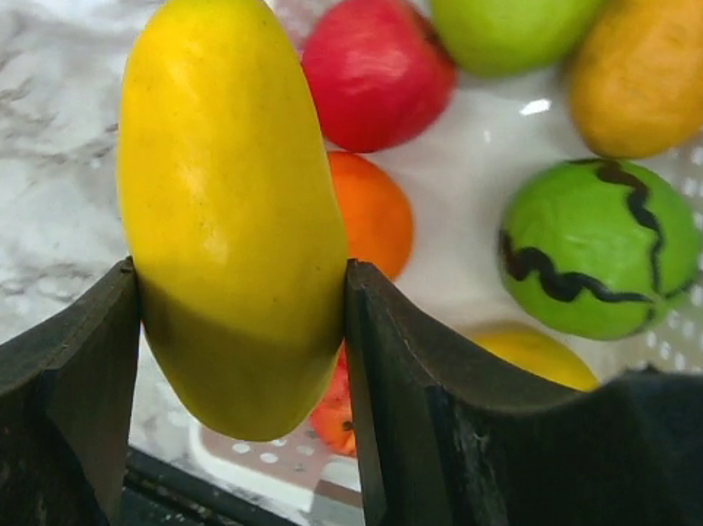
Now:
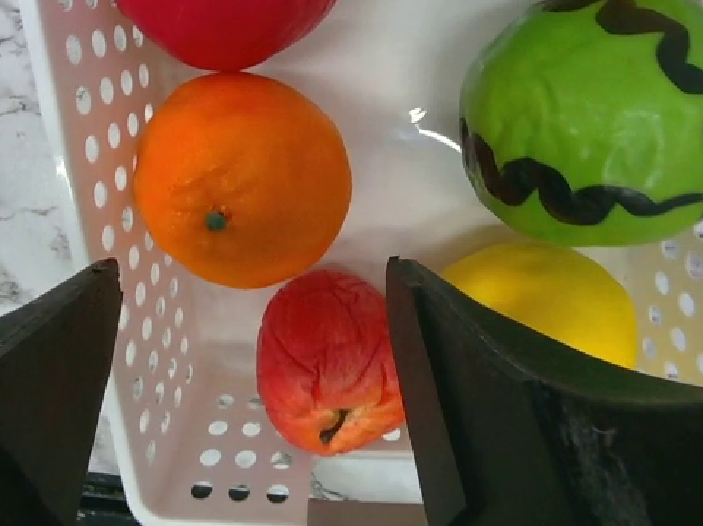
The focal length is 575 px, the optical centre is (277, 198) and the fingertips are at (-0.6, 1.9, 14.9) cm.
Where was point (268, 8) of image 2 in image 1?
[389, 116]
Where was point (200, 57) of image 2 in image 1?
[339, 137]
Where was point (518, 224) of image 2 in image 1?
[522, 298]
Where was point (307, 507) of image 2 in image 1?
[317, 483]
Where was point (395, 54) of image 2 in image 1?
[466, 177]
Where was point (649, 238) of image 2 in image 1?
[613, 334]
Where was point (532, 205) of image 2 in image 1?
[532, 281]
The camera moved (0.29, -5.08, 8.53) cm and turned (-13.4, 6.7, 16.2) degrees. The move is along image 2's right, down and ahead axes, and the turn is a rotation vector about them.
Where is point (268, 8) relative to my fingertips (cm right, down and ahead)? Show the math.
Same point in image 1: (389, 116)
Lens distortion: small
With the camera's turn undone = (389, 116) rotated by (13.4, -6.7, -16.2) degrees = (278, -46)
Shift in y = -46 − 8 = -54 px
Pixels from centre = -46 − 198 = -244 px
Depth = (focal length × move down − pixels from centre × move ahead) ÷ shift = (575 × (-5.08) − (-244) × 8.53) ÷ (-54) = (-2921 − (-2081.32)) ÷ (-54) = -839.68 ÷ (-54) = 15.5 cm
Right of the camera = (x − centre x) × depth ÷ focal length = (268 − 277) × 15.5 ÷ 575 = -0.2 cm
Down from the camera = (y − centre y) × depth ÷ focal length = (8 − 198) × 15.5 ÷ 575 = -5.1 cm
Offset = (right, down, depth) − fingertips = (-0.2, -5.1, 15.5) − (-0.6, 1.9, 14.9) = (0.4, -7.0, 0.6) cm
Between the fingers? no
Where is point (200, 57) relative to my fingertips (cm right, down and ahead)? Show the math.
Same point in image 1: (339, 137)
Lens distortion: small
With the camera's turn undone = (339, 137) rotated by (13.4, -6.7, -16.2) degrees = (234, -9)
Shift in y = -9 − 57 = -66 px
Pixels from centre = -9 − 198 = -207 px
Depth = (focal length × move down − pixels from centre × move ahead) ÷ shift = (575 × (-5.08) − (-207) × 8.53) ÷ (-66) = (-2921 − (-1765.71)) ÷ (-66) = -1155.29 ÷ (-66) = 17.5 cm
Right of the camera = (x − centre x) × depth ÷ focal length = (200 − 277) × 17.5 ÷ 575 = -2.3 cm
Down from the camera = (y − centre y) × depth ÷ focal length = (57 − 198) × 17.5 ÷ 575 = -4.3 cm
Offset = (right, down, depth) − fingertips = (-2.3, -4.3, 17.5) − (-0.6, 1.9, 14.9) = (-1.7, -6.2, 2.6) cm
Between the fingers? no
